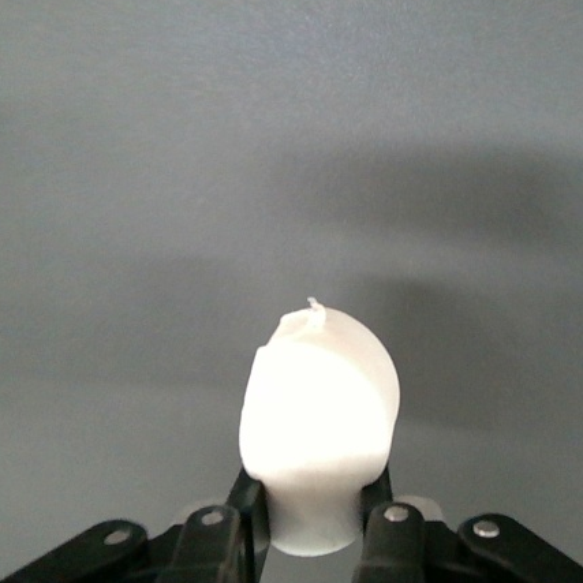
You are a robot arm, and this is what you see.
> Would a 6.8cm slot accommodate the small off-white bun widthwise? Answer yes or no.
Yes
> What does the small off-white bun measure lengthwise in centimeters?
6.7cm
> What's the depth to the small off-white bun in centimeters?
13.0cm
